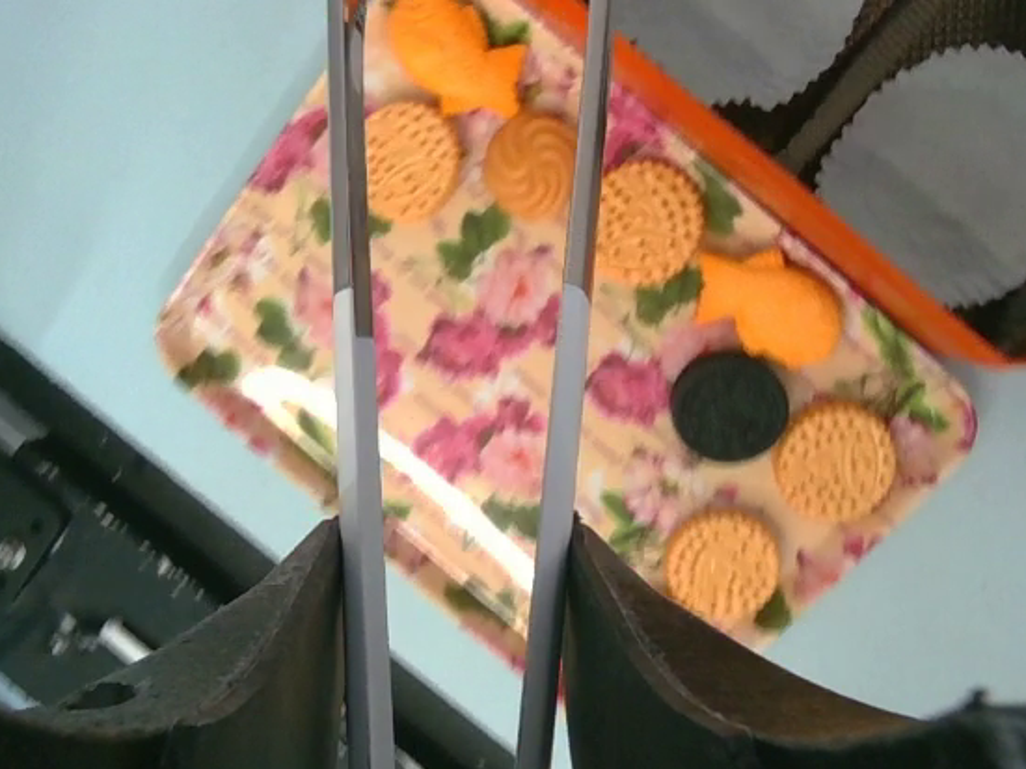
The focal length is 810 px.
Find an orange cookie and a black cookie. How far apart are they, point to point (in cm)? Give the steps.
Orange cookie: pixel (833, 460), depth ≈ 32.3 cm
Black cookie: pixel (729, 395), depth ≈ 32.3 cm
Difference in the image plane ≈ 5.0 cm
Depth difference = 32.3 - 32.3 = 0.0 cm
Total distance = sqrt(difference in the image plane^2 + depth difference^2) = sqrt(5.0^2 + 0.0^2) = 5.0 cm
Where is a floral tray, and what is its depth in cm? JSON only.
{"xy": [466, 280], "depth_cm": 34.1}
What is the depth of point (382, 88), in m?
0.33
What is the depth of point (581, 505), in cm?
35.4
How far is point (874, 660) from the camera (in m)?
0.35
